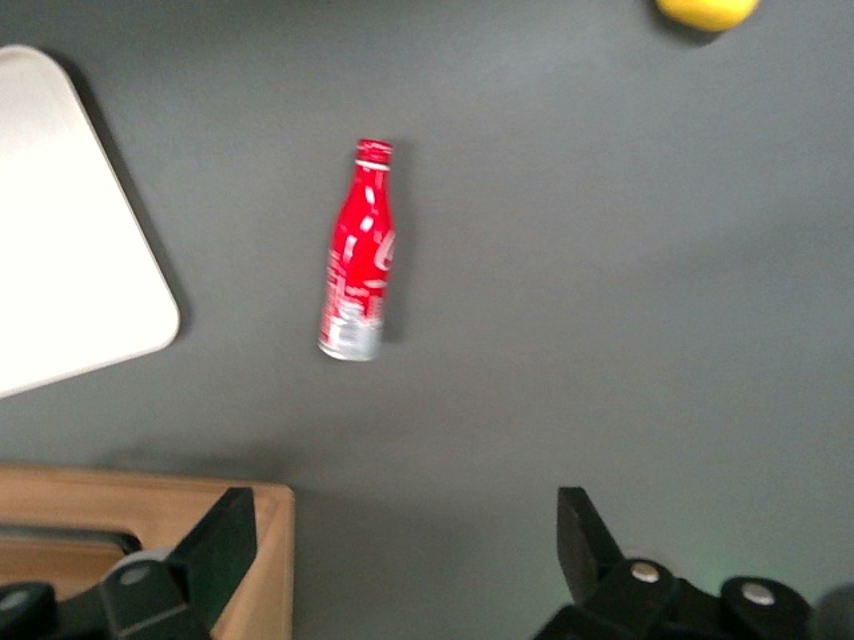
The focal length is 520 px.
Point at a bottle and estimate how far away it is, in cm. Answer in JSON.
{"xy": [363, 234], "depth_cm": 42.4}
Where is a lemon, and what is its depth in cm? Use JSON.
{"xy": [713, 20], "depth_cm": 40.5}
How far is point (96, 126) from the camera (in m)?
0.427
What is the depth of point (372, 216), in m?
0.423
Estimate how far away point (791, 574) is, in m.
0.605
